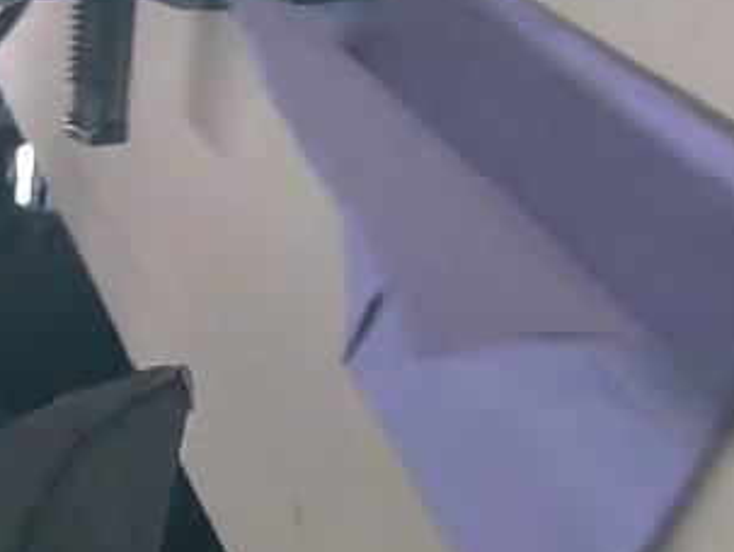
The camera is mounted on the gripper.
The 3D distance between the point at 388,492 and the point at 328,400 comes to 2.8 centimeters.
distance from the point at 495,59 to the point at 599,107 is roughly 2.6 centimeters
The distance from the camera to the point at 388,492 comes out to 18.6 centimeters.
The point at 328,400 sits 20.7 centimeters from the camera.
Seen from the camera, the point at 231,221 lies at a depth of 24.7 centimeters.
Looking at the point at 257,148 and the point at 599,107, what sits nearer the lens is the point at 599,107.
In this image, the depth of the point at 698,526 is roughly 12.3 centimeters.
